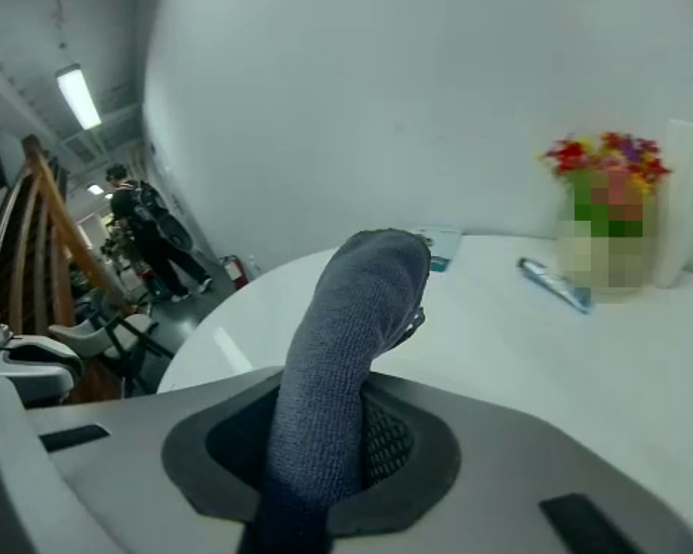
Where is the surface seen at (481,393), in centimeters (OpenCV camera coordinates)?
(13.3, 11.3, 19.3)

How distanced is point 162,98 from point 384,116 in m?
1.858

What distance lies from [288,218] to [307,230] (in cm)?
11.5

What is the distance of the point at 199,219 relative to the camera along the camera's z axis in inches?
80.83

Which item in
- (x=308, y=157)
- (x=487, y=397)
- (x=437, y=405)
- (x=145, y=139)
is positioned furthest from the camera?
(x=145, y=139)

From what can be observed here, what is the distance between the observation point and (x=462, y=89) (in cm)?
27.3

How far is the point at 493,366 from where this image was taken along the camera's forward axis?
8.26 inches

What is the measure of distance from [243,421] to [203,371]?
32.0 cm

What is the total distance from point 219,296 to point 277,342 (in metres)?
2.161

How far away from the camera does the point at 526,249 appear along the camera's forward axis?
1.081 ft

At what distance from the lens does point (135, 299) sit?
2.463 meters

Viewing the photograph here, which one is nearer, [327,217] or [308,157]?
[308,157]

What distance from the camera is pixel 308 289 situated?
41.4cm

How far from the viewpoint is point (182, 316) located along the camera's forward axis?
6.571 feet

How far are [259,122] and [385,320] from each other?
797 mm

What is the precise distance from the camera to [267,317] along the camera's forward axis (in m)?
0.378

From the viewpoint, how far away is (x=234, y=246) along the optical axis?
1.623 meters

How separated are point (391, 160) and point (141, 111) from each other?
11.020ft

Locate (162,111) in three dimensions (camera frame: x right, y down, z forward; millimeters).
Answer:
(-1459, -1336, 1166)

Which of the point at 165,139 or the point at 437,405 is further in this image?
the point at 165,139

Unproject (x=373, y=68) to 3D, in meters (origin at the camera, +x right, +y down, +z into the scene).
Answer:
(0.064, -0.390, 0.327)

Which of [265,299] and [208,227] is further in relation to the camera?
[208,227]

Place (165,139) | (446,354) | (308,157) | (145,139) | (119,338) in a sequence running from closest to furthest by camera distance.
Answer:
(446,354) → (308,157) → (119,338) → (165,139) → (145,139)
